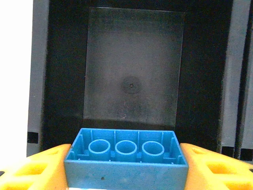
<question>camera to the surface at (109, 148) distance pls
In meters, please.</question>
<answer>Maybe 0.088 m.</answer>
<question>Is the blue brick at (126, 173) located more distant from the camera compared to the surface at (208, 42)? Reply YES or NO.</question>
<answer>NO</answer>
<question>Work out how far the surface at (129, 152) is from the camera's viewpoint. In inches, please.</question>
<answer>Its depth is about 3.7 in.</answer>
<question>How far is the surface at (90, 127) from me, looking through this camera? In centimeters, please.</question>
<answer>Somewhere near 16.7 cm.</answer>
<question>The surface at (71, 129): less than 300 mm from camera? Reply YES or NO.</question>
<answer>YES</answer>
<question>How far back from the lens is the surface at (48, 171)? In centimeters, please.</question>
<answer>The surface at (48, 171) sits about 6.4 cm away.</answer>
